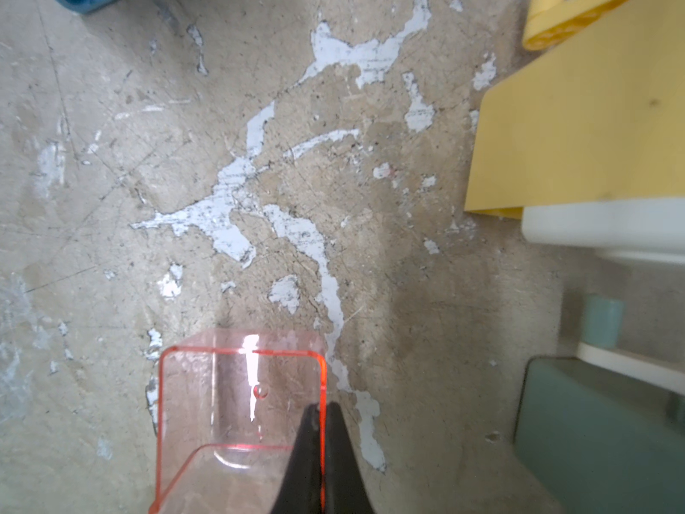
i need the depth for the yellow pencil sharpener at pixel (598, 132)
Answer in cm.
8.2 cm
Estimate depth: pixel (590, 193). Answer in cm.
8.2 cm
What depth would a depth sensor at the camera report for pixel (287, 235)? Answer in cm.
12.1 cm
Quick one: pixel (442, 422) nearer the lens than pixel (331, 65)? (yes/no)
No
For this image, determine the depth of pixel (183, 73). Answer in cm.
10.5 cm
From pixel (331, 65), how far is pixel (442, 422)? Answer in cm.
16.2 cm
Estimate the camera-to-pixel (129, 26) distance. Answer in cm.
10.0 cm
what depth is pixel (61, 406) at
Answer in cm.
10.8 cm
